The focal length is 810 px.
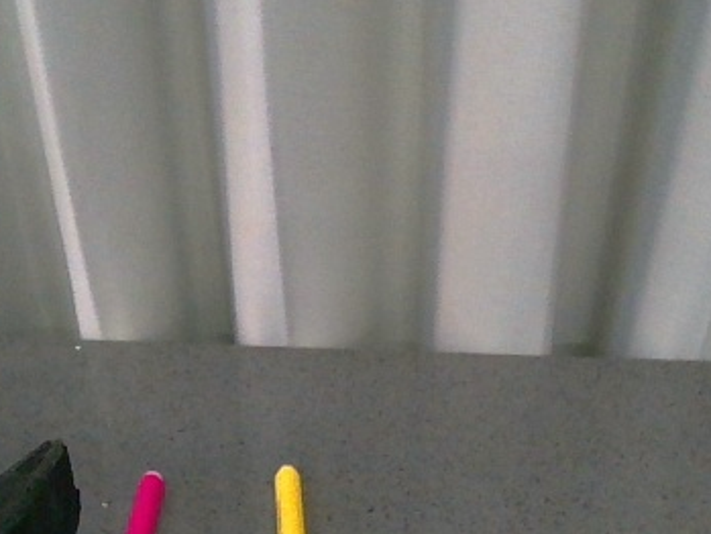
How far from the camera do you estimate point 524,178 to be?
583 millimetres

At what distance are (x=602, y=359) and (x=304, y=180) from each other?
27.5cm

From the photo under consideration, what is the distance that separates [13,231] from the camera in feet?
2.223

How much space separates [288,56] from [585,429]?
32.6 centimetres

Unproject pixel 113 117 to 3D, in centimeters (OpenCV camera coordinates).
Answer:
(-17.5, -10.8, 58.3)

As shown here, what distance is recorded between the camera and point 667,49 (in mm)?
570

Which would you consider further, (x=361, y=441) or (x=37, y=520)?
(x=361, y=441)

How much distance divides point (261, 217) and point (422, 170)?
0.416ft

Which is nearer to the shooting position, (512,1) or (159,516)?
(159,516)

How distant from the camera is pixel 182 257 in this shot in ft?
2.181

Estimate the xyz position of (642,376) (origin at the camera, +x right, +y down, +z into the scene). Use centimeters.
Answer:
(22.0, 8.4, 62.7)

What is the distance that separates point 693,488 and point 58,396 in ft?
1.462

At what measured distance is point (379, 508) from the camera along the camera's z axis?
1.618 feet

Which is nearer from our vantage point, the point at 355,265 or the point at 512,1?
the point at 512,1

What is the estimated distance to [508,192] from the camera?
0.591 meters

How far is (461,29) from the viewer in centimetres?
54.4

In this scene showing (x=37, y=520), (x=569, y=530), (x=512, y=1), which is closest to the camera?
(x=37, y=520)

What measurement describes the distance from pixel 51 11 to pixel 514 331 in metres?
0.410

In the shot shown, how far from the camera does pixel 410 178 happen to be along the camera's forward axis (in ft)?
2.052

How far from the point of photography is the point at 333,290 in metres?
0.644

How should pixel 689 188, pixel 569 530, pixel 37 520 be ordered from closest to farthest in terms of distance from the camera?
pixel 37 520 → pixel 569 530 → pixel 689 188

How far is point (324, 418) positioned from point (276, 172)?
0.585 ft

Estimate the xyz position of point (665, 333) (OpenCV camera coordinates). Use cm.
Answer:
(24.5, 5.3, 64.9)
